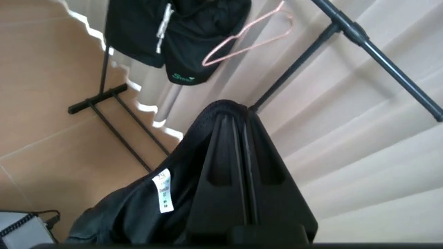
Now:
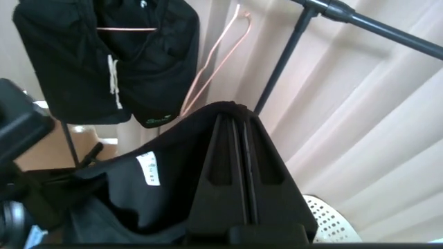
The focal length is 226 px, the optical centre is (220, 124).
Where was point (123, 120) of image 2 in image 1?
[156, 65]
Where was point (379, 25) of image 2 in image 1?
[383, 58]
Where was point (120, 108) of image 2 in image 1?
[158, 52]
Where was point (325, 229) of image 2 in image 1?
hidden
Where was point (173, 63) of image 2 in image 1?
[215, 33]
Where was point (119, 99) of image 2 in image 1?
[161, 44]
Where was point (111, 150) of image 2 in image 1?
[133, 94]
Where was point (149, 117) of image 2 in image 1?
[176, 72]
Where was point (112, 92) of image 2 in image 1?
[158, 35]
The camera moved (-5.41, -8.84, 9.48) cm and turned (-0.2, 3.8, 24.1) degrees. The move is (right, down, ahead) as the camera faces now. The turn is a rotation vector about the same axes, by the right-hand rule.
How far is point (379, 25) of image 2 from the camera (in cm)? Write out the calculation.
Match in image 1: (383, 58)
Lens distortion: small
Without the rotation = (383, 58) rotated by (0.2, -3.8, -24.1) degrees = (323, 4)
Shift in x = 323 - 379 = -56 px
Pixels from centre = 323 - 220 = 103 px
Depth = (focal length * move right - pixels from centre * move ahead) / shift = (226 * (-5.41) - 103 * 9.48) / (-56) = (-1222.66 - 976.44) / (-56) = -2199.1 / (-56) = 39.3 cm
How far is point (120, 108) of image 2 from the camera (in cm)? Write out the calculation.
Match in image 1: (158, 52)
Lens distortion: small
Without the rotation = (158, 52) rotated by (0.2, -3.8, -24.1) degrees = (117, 85)
Shift in y = 85 - 108 = -23 px
Pixels from centre = 85 - 124 = -39 px
Depth = (focal length * move down - pixels from centre * move ahead) / shift = (226 * (-8.84) - (-39) * 9.48) / (-23) = (-1997.84 - (-369.72)) / (-23) = -1628.12 / (-23) = 70.8 cm
